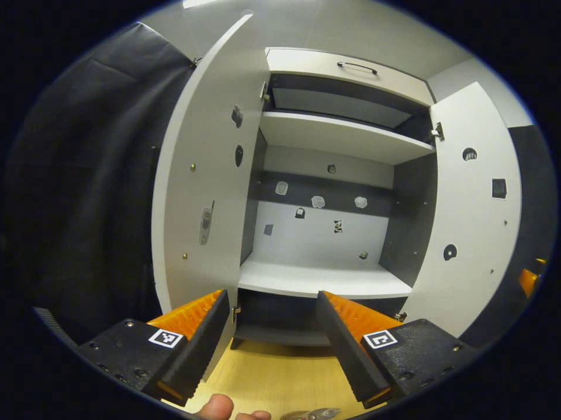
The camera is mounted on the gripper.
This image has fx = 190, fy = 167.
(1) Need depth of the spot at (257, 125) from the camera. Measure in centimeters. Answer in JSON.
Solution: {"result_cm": 36.5}
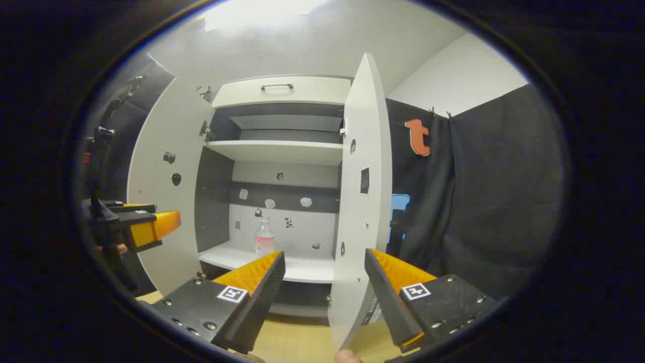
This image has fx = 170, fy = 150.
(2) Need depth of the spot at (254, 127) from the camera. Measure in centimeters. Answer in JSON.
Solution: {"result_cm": 66.6}
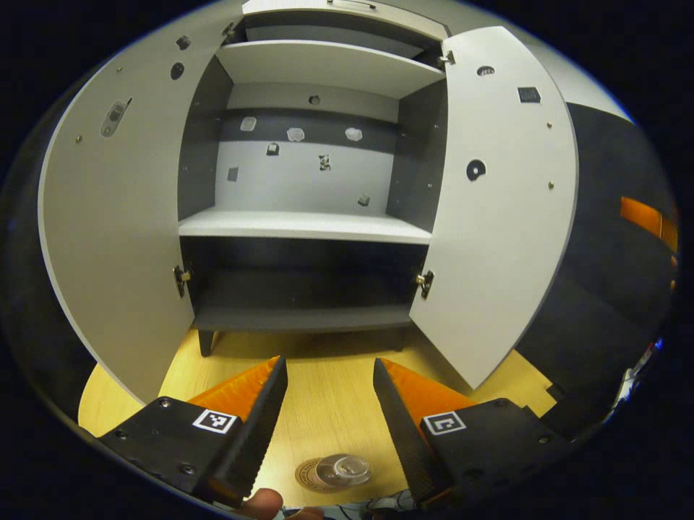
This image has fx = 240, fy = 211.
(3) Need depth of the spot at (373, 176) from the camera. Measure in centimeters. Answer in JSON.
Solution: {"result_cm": 61.2}
